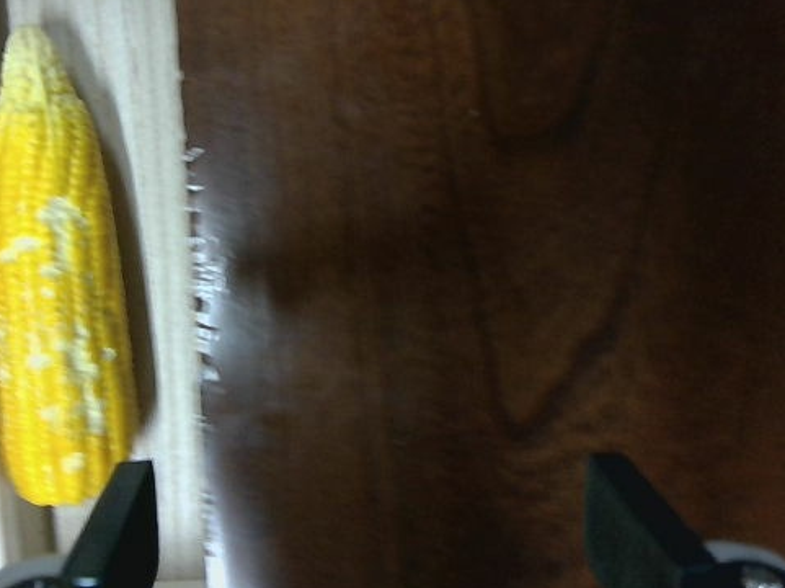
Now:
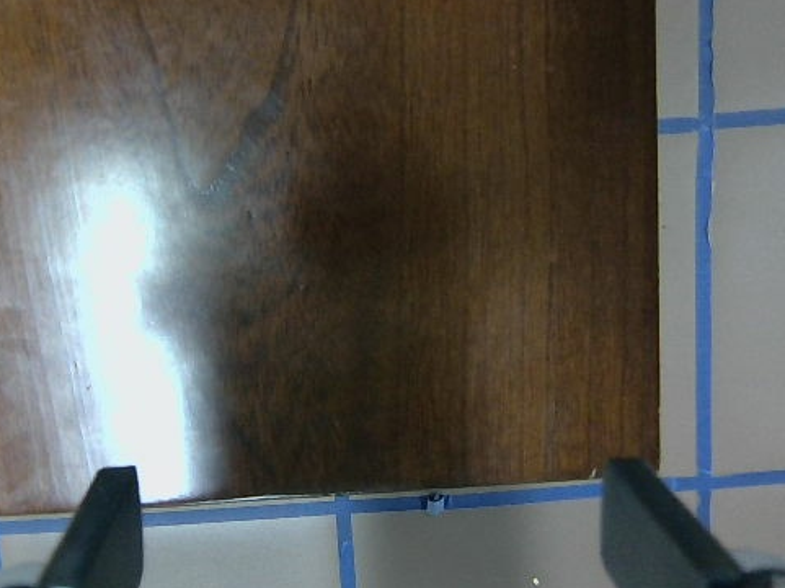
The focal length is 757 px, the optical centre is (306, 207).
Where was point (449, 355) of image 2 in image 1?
out of view
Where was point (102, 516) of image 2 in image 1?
on the gripper
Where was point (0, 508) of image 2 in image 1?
out of view
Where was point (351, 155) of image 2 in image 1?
[695, 392]
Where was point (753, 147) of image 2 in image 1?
out of view
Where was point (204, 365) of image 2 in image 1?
out of view
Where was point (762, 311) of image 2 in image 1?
out of view
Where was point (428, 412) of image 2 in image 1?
out of view
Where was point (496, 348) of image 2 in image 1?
out of view
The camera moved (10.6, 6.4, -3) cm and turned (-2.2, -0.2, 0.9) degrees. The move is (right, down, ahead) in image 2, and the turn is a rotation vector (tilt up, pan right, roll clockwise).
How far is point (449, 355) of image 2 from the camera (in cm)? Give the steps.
In image 1: out of view, so can't triangulate
Estimated depth ≈ 27.5 cm
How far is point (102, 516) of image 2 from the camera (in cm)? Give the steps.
In image 1: it moves with the camera, so can't triangulate
Estimated depth ≈ 12.4 cm
